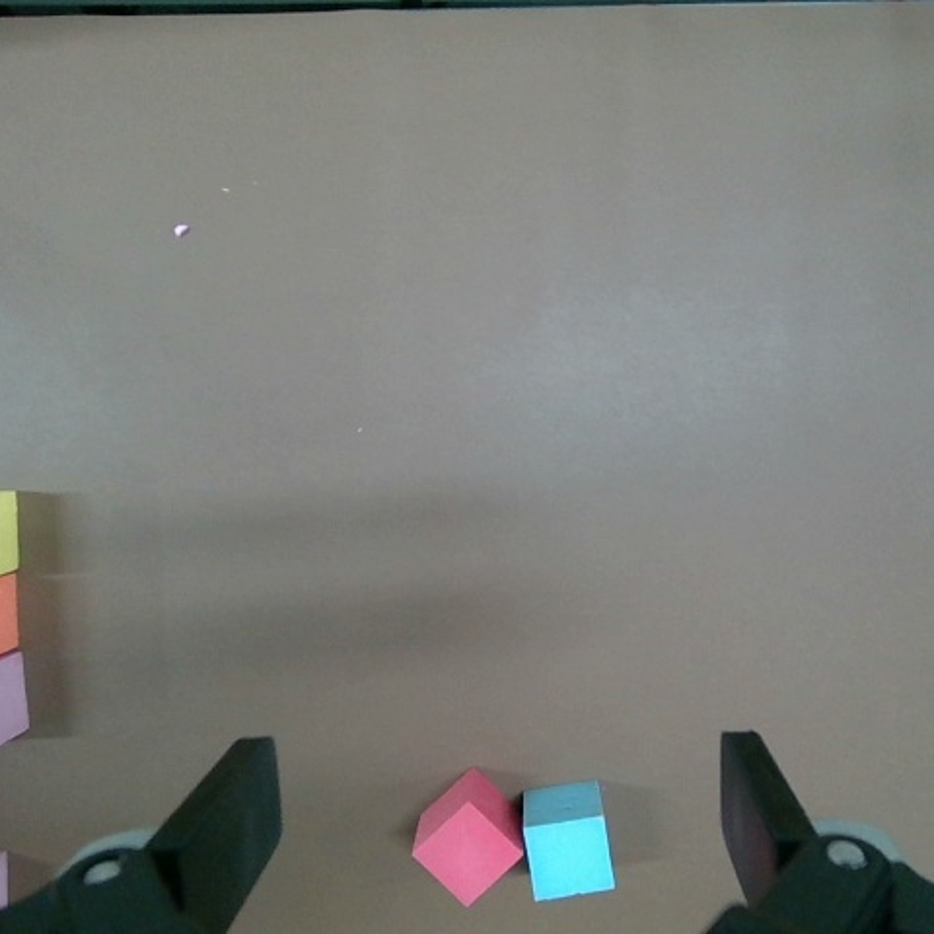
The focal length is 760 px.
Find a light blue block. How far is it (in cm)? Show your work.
Location: (569, 839)
Endpoints: (526, 846), (607, 835)
Apparent size = √((607 − 526)² + (846 − 835)²) = 82 px
True size ≈ 6.1 cm
Depth = focal length × true size ÷ apparent size = 760 × 6.1 ÷ 82 = 56.5 cm
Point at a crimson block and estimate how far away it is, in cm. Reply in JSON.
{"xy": [467, 837], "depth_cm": 55.3}
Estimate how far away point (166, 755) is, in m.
0.599
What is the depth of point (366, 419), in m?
0.589
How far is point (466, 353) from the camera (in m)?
0.589
